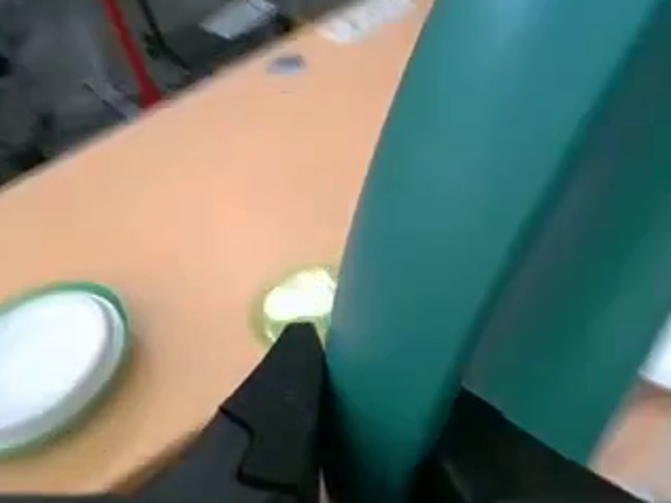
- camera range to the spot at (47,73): 3340 mm
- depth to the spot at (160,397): 699 mm
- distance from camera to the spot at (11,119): 3228 mm
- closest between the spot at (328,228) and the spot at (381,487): the spot at (381,487)
